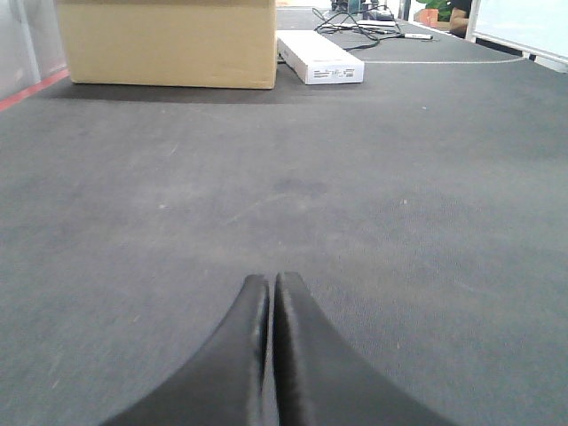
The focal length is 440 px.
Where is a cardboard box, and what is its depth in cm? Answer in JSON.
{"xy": [208, 43], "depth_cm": 93.7}
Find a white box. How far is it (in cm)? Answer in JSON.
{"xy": [320, 62], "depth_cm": 103.5}
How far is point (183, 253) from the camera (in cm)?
41.5
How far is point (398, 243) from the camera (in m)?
0.433
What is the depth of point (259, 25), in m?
0.917
